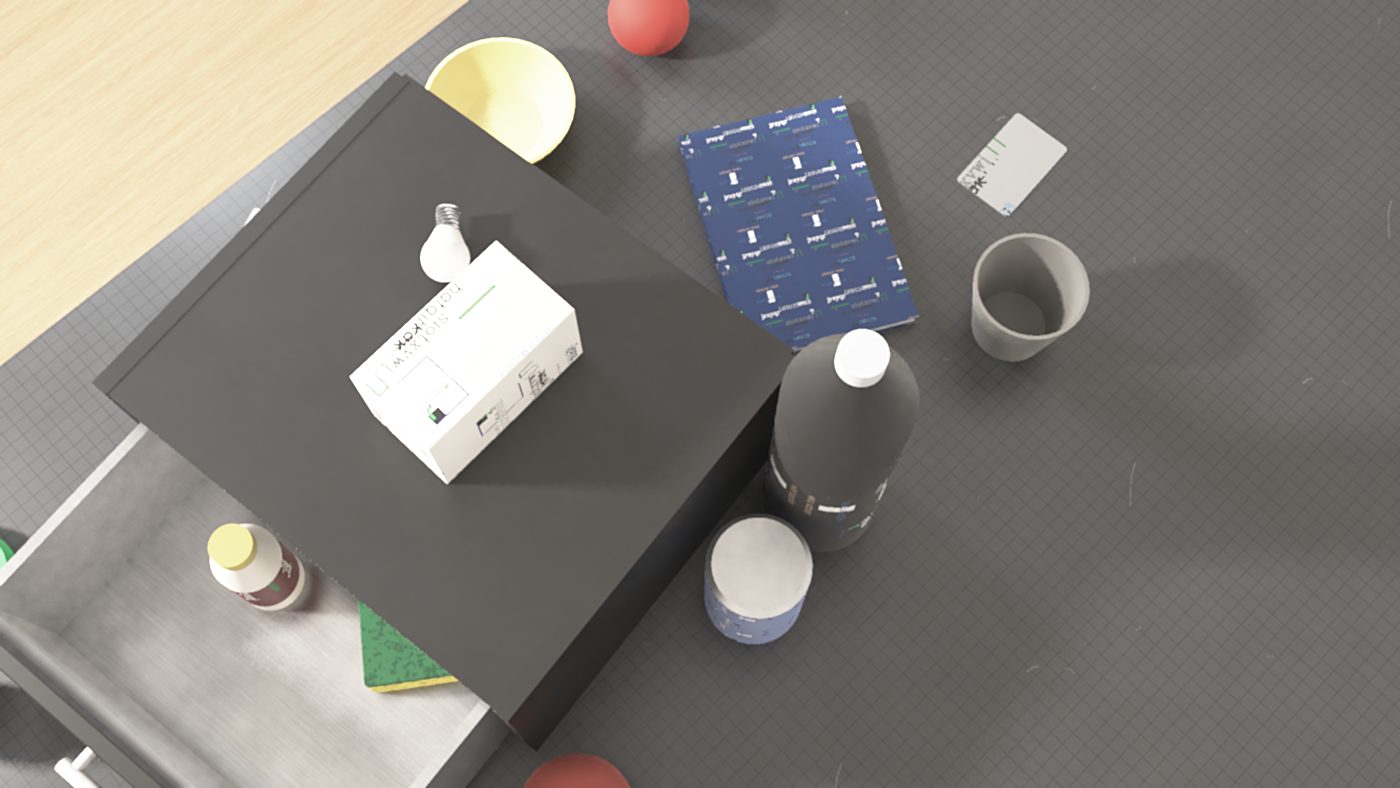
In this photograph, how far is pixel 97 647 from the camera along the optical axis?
108.2cm

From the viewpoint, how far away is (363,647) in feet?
3.45

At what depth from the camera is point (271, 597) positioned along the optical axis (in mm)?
1059

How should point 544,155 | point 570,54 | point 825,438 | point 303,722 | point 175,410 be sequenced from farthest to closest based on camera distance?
point 570,54
point 544,155
point 303,722
point 175,410
point 825,438

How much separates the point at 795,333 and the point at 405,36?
127.7cm

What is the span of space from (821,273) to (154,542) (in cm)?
55.9

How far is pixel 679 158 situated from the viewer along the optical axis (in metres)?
1.24

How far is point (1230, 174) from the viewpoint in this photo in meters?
1.24

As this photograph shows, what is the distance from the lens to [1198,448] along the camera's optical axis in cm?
115.6

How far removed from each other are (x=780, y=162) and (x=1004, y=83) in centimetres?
21.4

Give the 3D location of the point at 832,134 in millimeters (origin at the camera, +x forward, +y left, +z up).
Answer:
(1233, -111, 218)

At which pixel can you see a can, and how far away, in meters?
(756, 578), 1.007 meters

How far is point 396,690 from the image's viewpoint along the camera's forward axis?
1.07 m

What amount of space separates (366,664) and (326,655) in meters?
0.05

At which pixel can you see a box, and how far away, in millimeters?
(470, 361), 904 millimeters

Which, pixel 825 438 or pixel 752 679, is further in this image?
pixel 752 679

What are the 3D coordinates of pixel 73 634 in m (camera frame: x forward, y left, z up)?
(1.085, 0.464, -0.178)

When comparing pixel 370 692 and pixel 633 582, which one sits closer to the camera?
pixel 633 582

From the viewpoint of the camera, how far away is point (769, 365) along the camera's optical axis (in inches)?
38.75
